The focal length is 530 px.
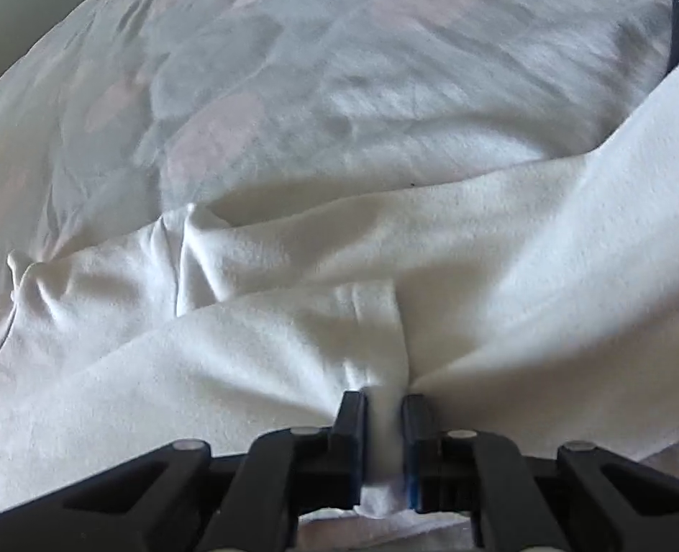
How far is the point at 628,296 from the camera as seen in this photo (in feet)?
0.392

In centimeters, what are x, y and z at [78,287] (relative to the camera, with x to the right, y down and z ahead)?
(-14.7, 0.6, 27.9)

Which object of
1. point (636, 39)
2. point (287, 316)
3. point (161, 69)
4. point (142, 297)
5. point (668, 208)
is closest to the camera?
point (668, 208)

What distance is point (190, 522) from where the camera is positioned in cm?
7.3

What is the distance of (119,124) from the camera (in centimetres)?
39.6

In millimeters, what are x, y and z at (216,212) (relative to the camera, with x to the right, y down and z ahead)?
(-63, -32, 270)

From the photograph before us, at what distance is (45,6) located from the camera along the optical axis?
1.473 metres

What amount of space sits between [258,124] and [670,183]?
0.225 metres

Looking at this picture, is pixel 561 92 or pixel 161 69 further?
pixel 161 69

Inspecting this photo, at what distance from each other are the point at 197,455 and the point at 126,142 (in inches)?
13.42

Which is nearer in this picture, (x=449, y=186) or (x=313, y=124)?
(x=449, y=186)

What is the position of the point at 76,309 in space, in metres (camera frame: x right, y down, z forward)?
(-0.146, 0.018, 0.275)

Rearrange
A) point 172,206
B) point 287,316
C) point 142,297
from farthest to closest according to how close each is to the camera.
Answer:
point 172,206
point 142,297
point 287,316

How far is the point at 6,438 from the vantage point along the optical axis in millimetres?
253

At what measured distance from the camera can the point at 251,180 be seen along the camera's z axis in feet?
0.889

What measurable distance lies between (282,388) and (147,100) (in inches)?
12.49

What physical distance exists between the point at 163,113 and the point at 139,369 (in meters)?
0.229

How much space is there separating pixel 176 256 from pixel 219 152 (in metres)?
0.076

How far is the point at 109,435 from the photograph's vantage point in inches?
7.78

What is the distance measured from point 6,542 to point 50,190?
414mm

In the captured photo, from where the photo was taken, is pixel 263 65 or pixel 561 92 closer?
pixel 561 92

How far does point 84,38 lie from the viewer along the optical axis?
66.4 cm

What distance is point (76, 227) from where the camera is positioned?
340mm
